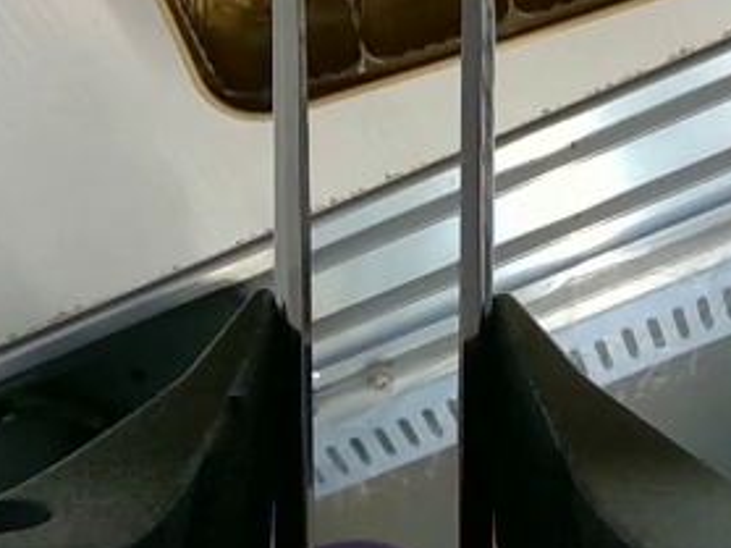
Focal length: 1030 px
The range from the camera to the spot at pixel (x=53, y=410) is 16 inches.
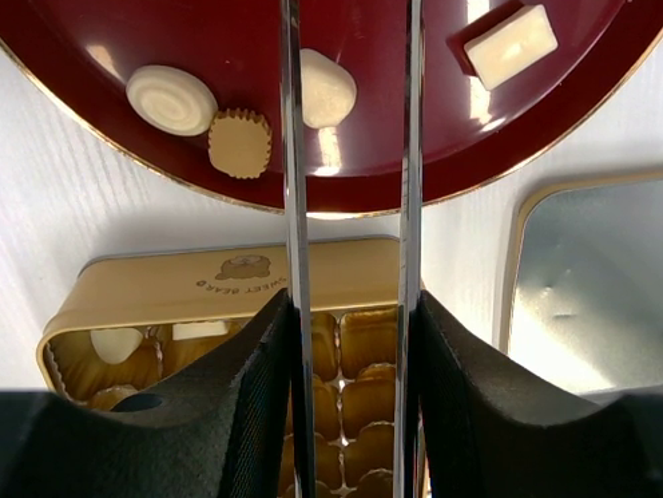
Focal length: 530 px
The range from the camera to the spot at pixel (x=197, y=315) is 9 inches.
